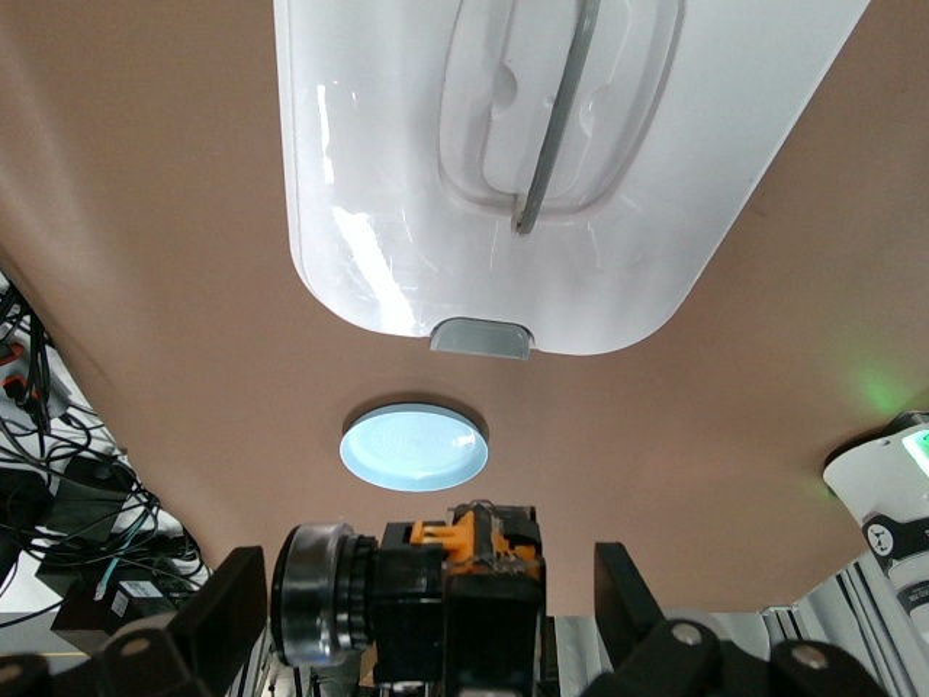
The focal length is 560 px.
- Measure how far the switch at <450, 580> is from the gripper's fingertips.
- About 1.1 in.
